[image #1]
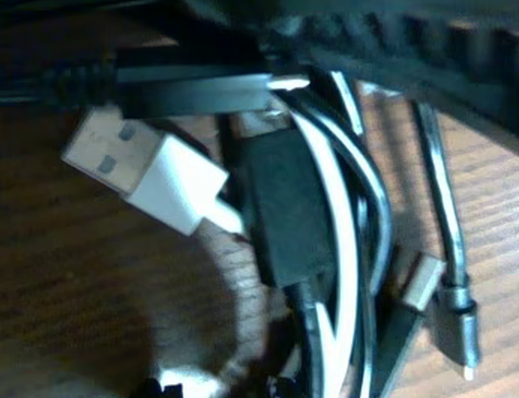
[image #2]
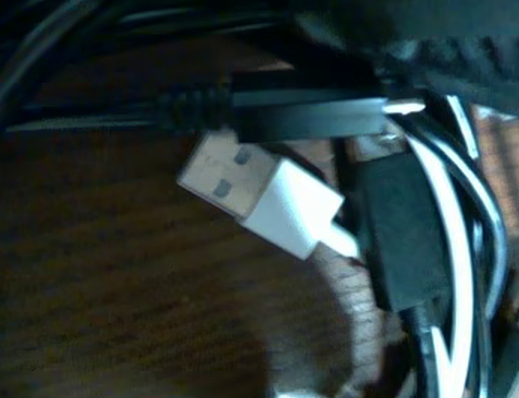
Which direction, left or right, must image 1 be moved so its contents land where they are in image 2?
Right
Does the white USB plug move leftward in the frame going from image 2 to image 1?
Yes
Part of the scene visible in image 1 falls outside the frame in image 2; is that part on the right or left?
Right
